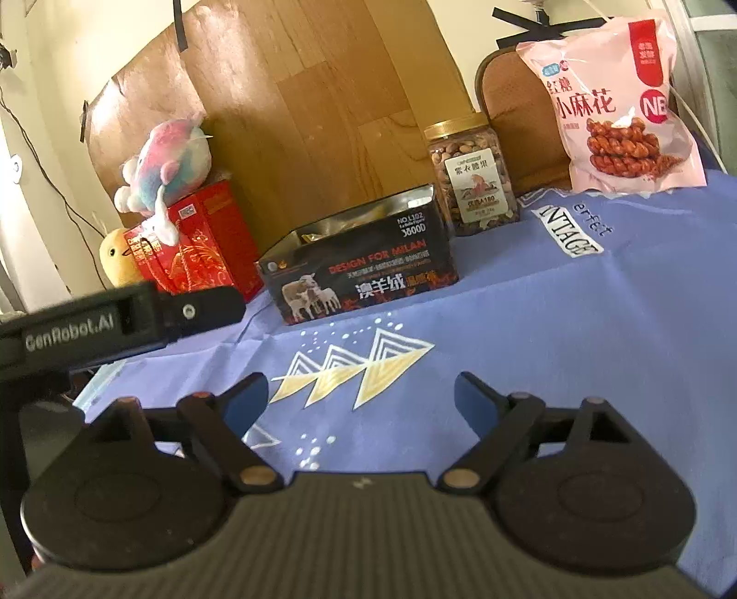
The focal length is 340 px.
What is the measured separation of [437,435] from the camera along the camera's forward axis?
179 mm

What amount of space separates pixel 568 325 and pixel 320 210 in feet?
1.439

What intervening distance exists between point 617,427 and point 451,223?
39.9cm

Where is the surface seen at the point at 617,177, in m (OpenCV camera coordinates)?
(0.331, -0.151, 0.328)

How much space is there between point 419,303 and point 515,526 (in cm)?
26.7

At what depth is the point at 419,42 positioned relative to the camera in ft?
1.265

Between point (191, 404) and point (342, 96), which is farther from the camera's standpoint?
point (342, 96)

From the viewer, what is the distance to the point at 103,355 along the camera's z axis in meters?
0.074

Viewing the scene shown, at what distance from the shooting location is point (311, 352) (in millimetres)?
309

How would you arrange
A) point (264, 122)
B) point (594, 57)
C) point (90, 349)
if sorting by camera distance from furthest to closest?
point (264, 122) > point (594, 57) > point (90, 349)

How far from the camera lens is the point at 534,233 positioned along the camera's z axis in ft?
1.115

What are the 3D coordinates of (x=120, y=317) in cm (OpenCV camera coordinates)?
(-6.5, 0.6, 7.7)

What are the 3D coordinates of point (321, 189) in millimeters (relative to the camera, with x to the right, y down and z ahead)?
(-61, -170, 534)

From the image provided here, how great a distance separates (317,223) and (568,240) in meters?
0.309

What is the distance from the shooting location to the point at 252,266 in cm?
54.5

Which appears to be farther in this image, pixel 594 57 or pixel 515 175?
pixel 515 175

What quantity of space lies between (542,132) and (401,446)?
1.498ft

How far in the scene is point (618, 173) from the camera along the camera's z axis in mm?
322

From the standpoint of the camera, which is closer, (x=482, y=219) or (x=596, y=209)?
(x=596, y=209)

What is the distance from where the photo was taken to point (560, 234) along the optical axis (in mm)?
314

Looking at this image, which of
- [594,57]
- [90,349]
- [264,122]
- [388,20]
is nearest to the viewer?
[90,349]

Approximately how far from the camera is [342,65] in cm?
41.8

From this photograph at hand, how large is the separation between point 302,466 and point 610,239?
317mm
